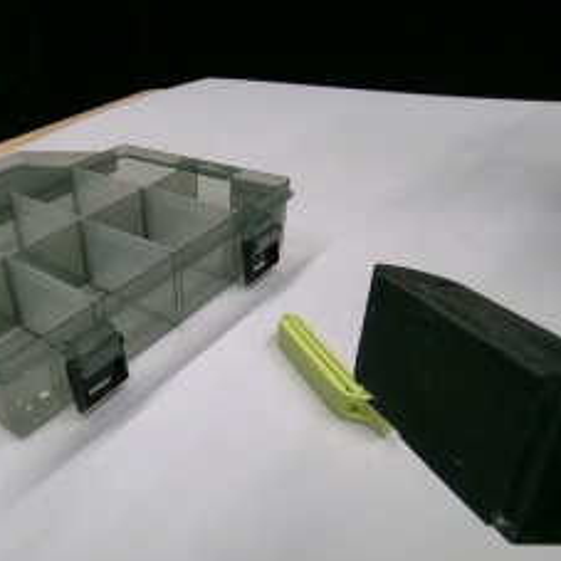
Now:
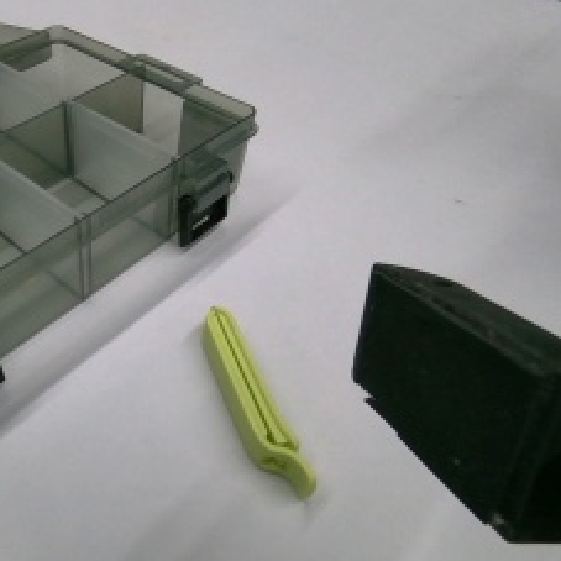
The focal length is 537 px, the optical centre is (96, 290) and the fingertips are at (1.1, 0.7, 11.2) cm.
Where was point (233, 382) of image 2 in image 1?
[312, 358]
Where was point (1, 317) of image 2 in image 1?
[123, 327]
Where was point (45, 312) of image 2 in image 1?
[148, 335]
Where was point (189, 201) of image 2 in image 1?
[250, 244]
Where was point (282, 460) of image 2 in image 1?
[363, 407]
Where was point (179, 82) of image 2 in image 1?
[224, 172]
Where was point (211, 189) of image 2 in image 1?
[266, 234]
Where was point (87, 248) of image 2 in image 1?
[180, 277]
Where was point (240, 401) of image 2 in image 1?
[320, 370]
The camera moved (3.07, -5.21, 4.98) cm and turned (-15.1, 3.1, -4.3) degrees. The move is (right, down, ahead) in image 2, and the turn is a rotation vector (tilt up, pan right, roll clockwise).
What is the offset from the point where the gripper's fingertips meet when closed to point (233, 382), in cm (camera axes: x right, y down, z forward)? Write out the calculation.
In image 1: (312, 358)
Lens distortion: small
Corrected for the turn = (312, 358) rotated by (15.1, -3.1, 4.3) degrees = (278, 230)
Parallax in y = 230 - 382 = -152 px
Pixels from centre = 230 - 290 = -60 px
Depth = (focal length * move down - pixels from centre * move ahead) / parallax = (537 * (-5.21) - (-60) * 4.98) / (-152) = (-2797.77 - (-298.8)) / (-152) = -2498.97 / (-152) = 16.4 cm
Right of the camera = (x - centre x) * depth / focal length = (233 - 96) * 16.4 / 537 = 4.2 cm
Down from the camera = (y - centre y) * depth / focal length = (382 - 290) * 16.4 / 537 = 2.8 cm
From the fingertips = (right, down, depth) - fingertips = (4.2, 2.8, 16.4) - (1.1, 0.7, 11.2) = (3.1, 2.1, 5.2) cm
If I closed now, would that point be between the fingertips? no
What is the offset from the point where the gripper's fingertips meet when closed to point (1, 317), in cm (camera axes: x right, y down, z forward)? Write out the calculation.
In image 1: (123, 327)
Lens distortion: small
Corrected for the turn = (123, 327) rotated by (15.1, -3.1, 4.3) degrees = (96, 185)
Parallax in y = 185 - 317 = -132 px
Pixels from centre = 185 - 290 = -105 px
Depth = (focal length * move down - pixels from centre * move ahead) / parallax = (537 * (-5.21) - (-105) * 4.98) / (-132) = (-2797.77 - (-522.9)) / (-132) = -2274.87 / (-132) = 17.2 cm
Right of the camera = (x - centre x) * depth / focal length = (1 - 96) * 17.2 / 537 = -3.0 cm
Down from the camera = (y - centre y) * depth / focal length = (317 - 290) * 17.2 / 537 = 0.9 cm
From the fingertips = (right, down, depth) - fingertips = (-3.0, 0.9, 17.2) - (1.1, 0.7, 11.2) = (-4.1, 0.2, 6.0) cm
If I closed now, would that point be between the fingertips? no
